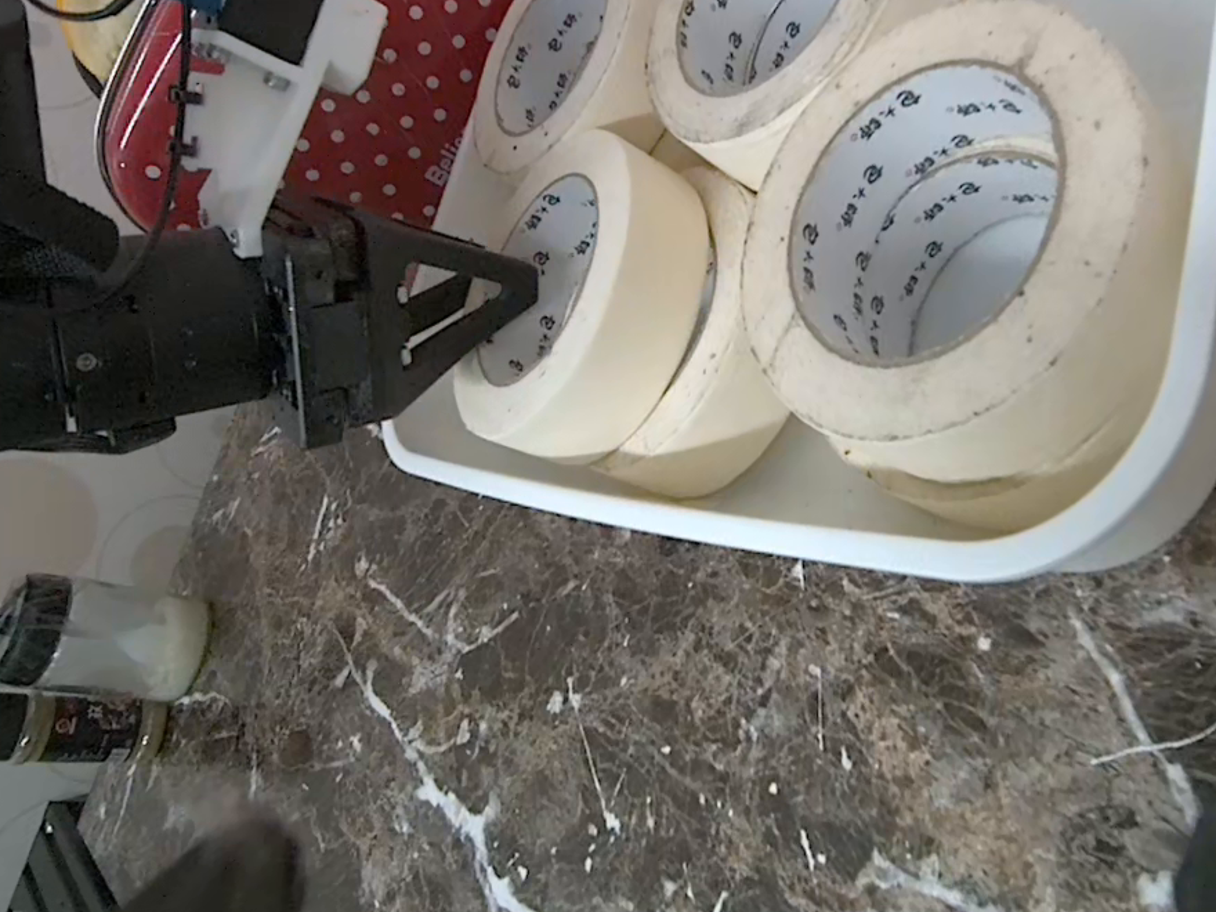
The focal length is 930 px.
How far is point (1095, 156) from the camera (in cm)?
20.9
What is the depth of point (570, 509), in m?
0.299
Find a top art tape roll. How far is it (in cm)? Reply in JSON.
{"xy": [969, 212], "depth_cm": 30.3}
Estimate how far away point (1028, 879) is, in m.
0.240
